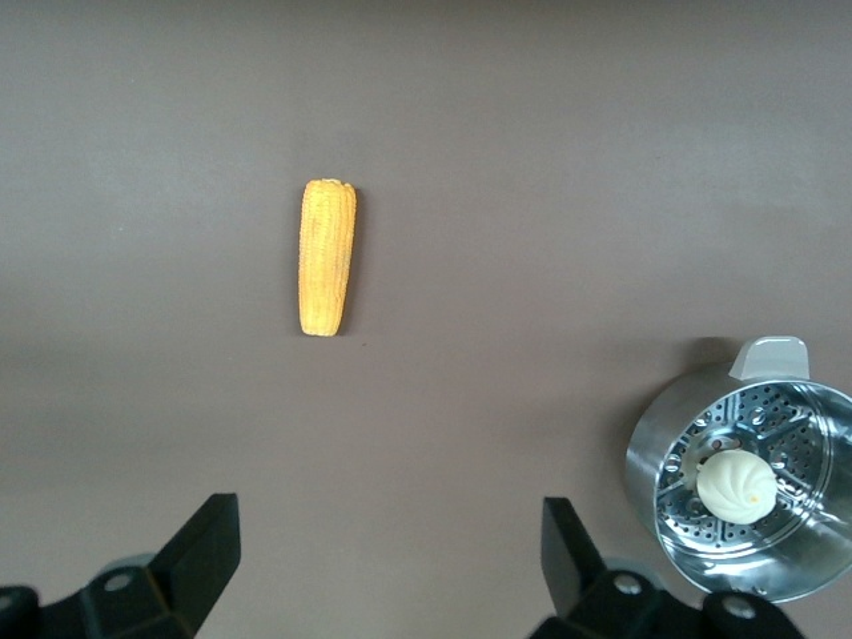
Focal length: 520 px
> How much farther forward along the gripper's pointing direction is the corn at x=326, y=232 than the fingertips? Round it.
35cm
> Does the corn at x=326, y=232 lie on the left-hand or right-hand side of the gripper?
left
